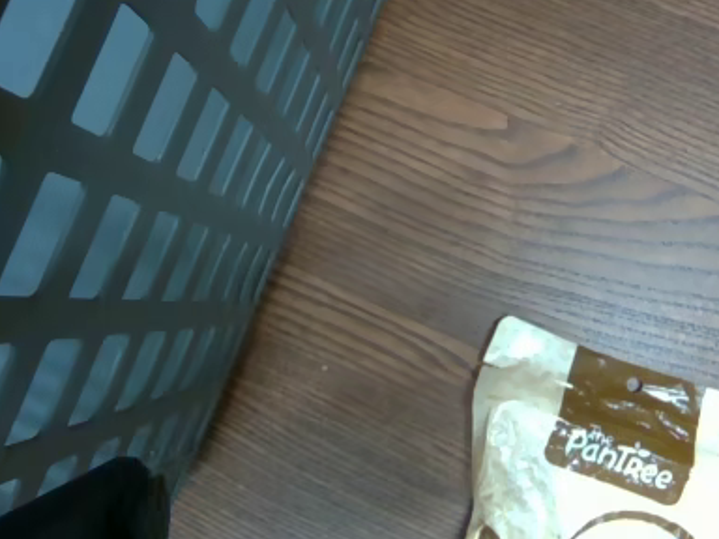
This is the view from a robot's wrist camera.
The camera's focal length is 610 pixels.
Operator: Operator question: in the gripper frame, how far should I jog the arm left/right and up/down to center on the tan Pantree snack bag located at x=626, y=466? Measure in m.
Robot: Right by 0.087 m / down by 0.142 m
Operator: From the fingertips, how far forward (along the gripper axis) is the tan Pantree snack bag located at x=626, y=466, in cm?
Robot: 15.7 cm
